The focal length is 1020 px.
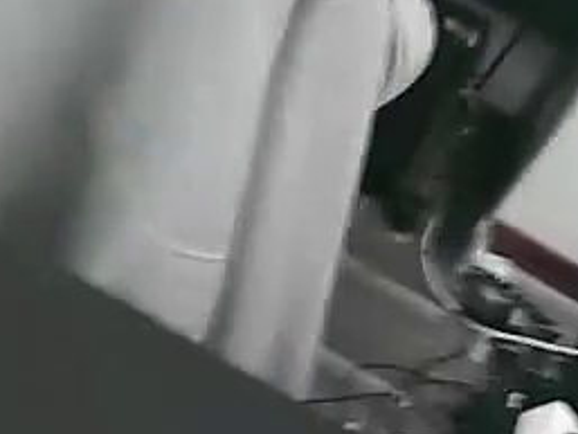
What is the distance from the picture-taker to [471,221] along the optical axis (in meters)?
1.88

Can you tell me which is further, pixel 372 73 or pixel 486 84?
pixel 486 84

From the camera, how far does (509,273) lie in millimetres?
1841

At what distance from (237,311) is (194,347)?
0.799ft

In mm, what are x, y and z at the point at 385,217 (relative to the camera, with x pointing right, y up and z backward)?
(178, 0, -1886)

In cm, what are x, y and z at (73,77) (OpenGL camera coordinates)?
(-14.4, 9.2, -69.6)

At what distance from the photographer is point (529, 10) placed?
163.9 centimetres

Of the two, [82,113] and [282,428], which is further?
[82,113]

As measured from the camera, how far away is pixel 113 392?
0.50 meters

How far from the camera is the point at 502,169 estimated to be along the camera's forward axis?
1.82m

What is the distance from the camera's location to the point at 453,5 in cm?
163.8

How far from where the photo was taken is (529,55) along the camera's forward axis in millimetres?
1692

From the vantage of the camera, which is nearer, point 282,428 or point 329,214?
point 282,428

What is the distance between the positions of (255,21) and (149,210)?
0.17 metres

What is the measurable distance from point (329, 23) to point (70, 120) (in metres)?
0.20

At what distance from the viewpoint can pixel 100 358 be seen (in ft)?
1.67

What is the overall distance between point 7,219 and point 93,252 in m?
0.07

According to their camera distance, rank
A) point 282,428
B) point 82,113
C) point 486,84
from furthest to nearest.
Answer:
point 486,84 → point 82,113 → point 282,428

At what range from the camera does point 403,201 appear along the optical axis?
6.090 feet

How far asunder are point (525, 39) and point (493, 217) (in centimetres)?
35.5

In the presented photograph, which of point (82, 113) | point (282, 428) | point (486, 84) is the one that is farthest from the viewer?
point (486, 84)

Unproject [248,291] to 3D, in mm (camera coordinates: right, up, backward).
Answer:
(-31, -56, -767)

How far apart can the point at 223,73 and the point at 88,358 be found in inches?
8.65
